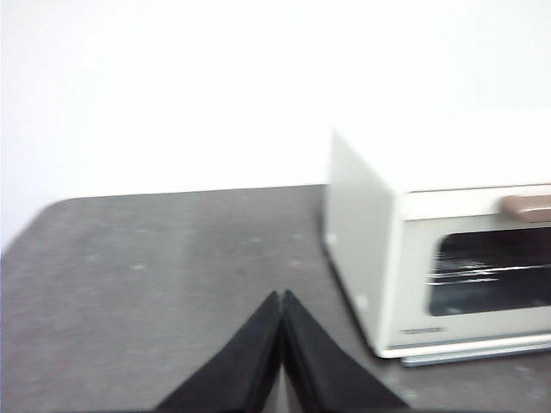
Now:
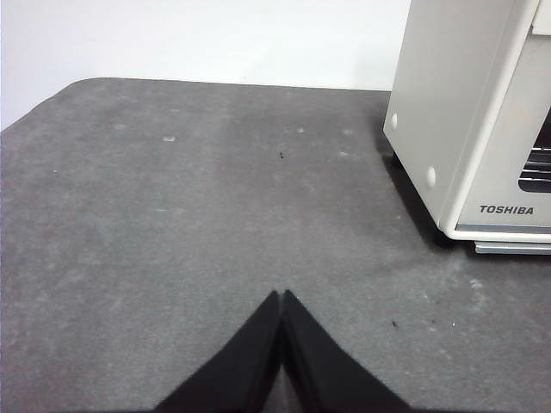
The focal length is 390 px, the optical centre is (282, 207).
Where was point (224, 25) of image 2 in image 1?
[181, 145]
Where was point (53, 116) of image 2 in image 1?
[28, 252]
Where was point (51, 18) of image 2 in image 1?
[18, 153]
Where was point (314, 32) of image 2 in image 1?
[261, 144]
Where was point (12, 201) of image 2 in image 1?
[2, 360]
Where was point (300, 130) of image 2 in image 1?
[256, 239]
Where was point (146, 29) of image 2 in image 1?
[110, 155]
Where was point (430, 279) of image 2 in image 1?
hidden
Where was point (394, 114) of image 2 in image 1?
[332, 233]
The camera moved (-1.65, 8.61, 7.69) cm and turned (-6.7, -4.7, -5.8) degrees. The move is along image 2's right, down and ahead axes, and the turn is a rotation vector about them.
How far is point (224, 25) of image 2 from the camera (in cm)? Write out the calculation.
In image 1: (181, 145)
Lens distortion: small
Without the rotation = (181, 145) rotated by (6.7, 4.7, 5.8) degrees = (221, 90)
Parallax in y = 90 - 25 = 65 px
Pixels from centre = 90 - 207 = -117 px
Depth = (focal length * move down - pixels from centre * move ahead) / parallax = (390 * 8.61 - (-117) * 7.69) / 65 = (3357.9 - (-899.73)) / 65 = 4257.63 / 65 = 65.5 cm
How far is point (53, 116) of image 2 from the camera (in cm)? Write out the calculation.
In image 1: (28, 252)
Lens distortion: small
Without the rotation = (28, 252) rotated by (6.7, 4.7, 5.8) degrees = (71, 182)
Parallax in y = 182 - 116 = 66 px
Pixels from centre = 182 - 207 = -25 px
Depth = (focal length * move down - pixels from centre * move ahead) / parallax = (390 * 8.61 - (-25) * 7.69) / 66 = (3357.9 - (-192.25)) / 66 = 3550.15 / 66 = 53.8 cm
